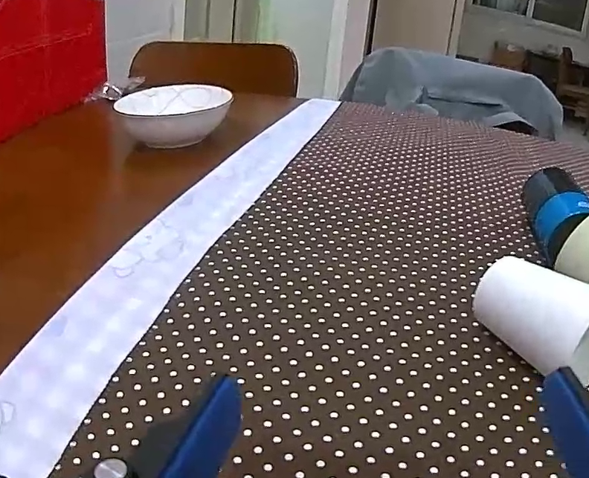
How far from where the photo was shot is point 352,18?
2.48m

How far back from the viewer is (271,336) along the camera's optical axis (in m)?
0.29

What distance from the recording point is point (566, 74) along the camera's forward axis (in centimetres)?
372.6

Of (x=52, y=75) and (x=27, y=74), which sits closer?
(x=27, y=74)

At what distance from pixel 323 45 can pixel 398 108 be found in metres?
1.50

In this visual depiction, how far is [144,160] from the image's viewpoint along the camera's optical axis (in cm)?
54.9

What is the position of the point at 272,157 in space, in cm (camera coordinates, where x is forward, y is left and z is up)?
(55.9, 2.9, 9.9)

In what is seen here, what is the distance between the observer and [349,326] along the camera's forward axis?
302mm

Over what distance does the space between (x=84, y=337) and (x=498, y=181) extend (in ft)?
1.62

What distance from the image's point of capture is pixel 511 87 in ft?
3.05

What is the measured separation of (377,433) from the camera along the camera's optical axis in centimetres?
22.7

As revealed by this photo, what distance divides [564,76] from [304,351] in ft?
15.21

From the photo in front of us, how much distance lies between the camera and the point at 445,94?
3.170 feet

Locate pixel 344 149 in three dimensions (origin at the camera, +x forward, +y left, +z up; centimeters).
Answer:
(59.7, -6.4, 11.8)

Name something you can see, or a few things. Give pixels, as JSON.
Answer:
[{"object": "red bag", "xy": [15, 56]}, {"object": "bowl", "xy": [172, 114]}]

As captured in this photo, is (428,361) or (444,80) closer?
(428,361)

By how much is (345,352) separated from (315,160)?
0.33 metres

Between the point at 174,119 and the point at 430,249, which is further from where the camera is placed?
the point at 174,119
